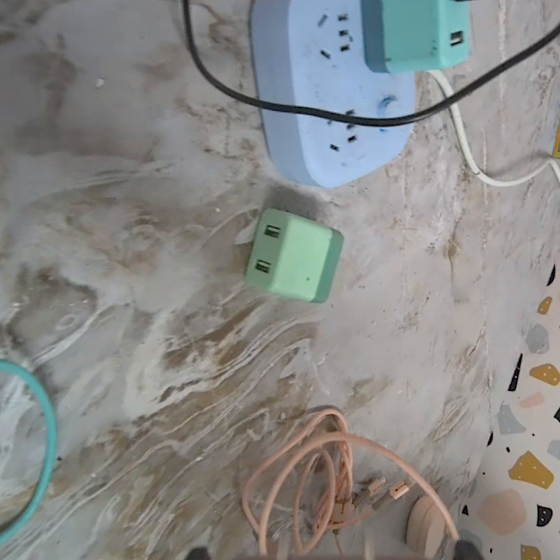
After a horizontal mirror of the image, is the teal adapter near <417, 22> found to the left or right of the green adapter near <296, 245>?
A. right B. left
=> B
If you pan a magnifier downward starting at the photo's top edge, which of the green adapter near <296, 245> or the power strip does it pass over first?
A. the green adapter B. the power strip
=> B
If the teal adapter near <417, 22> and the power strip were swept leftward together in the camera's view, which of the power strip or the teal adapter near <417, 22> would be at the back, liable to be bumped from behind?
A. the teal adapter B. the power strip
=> A
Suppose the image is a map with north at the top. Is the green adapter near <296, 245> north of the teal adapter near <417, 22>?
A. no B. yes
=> A
